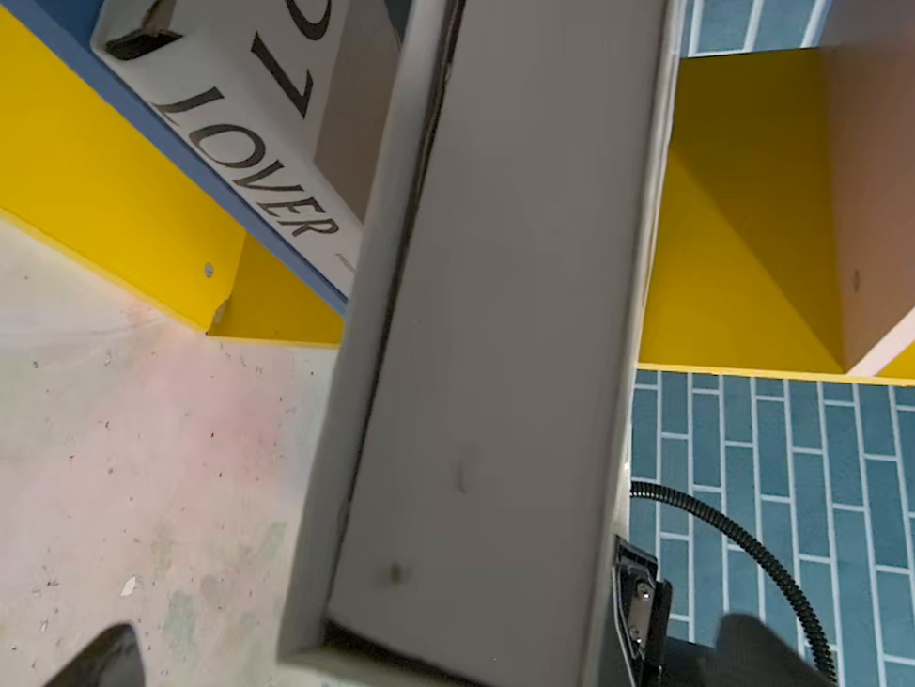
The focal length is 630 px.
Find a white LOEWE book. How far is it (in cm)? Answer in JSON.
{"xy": [454, 554], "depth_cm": 9.5}
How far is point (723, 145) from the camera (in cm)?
39.7
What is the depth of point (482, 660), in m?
0.09
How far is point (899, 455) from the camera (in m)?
0.81
